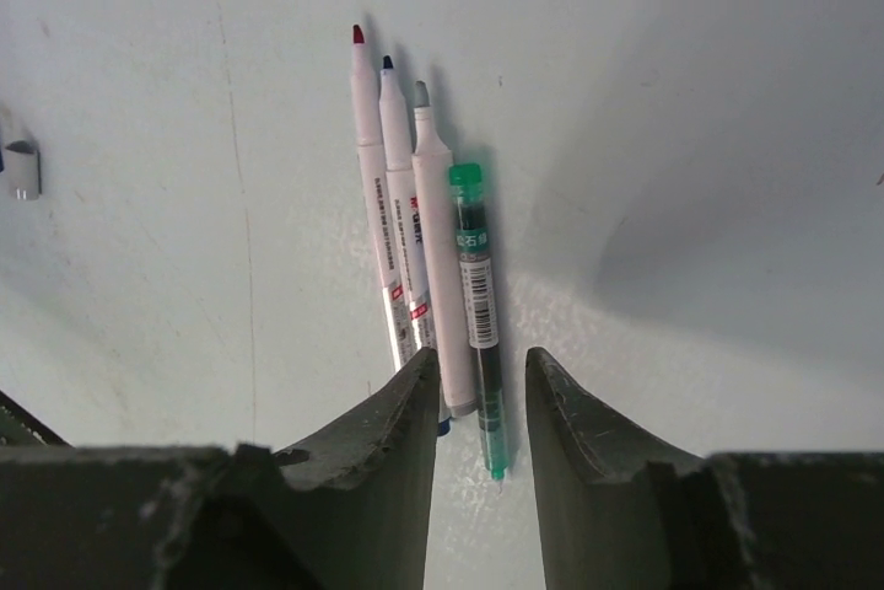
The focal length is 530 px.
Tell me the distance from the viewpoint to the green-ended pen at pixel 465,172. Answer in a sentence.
The z-distance from the camera to the green-ended pen at pixel 465,172 is 0.156 m.
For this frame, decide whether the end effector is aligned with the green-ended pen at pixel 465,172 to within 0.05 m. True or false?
True
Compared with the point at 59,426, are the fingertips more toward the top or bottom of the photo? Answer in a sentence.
The fingertips are nearer the top of the photo than the point at 59,426.
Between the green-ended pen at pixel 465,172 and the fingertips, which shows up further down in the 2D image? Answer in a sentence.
The fingertips are further down in the 2D image.
